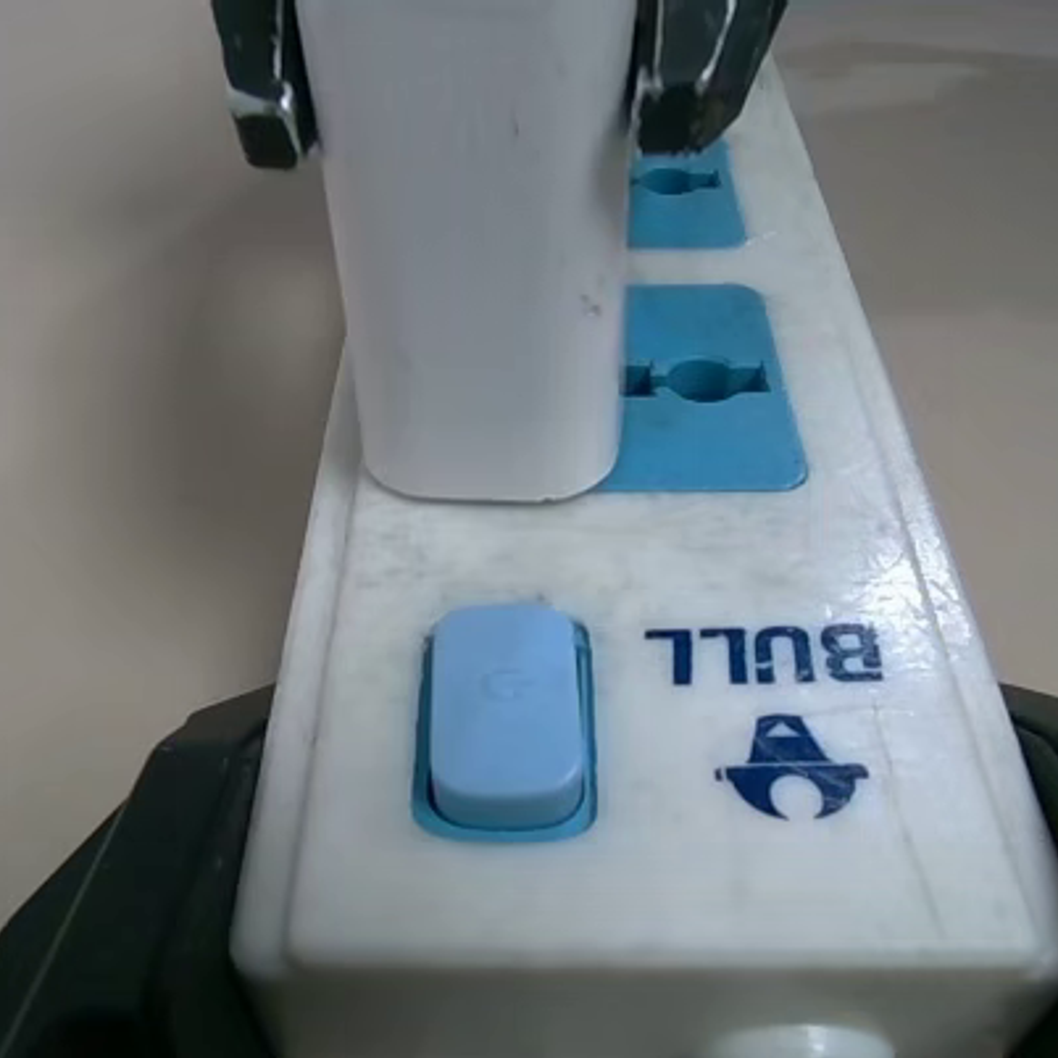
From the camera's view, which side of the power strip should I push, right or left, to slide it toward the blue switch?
right
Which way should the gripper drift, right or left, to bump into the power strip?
right
